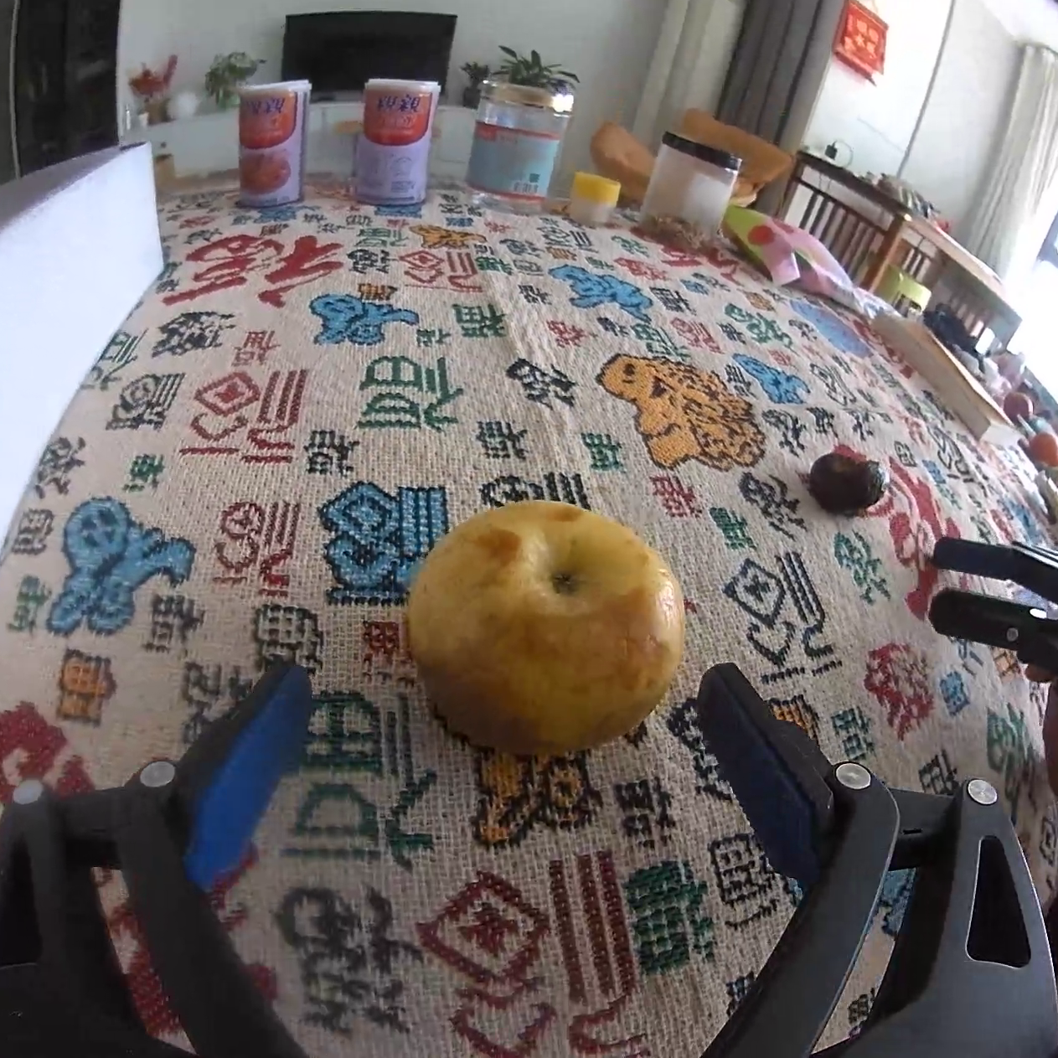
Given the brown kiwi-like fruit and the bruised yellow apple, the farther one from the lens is the brown kiwi-like fruit.
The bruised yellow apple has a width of sixty-three millimetres.
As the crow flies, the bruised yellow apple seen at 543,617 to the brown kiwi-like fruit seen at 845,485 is one hundred ninety-four millimetres.
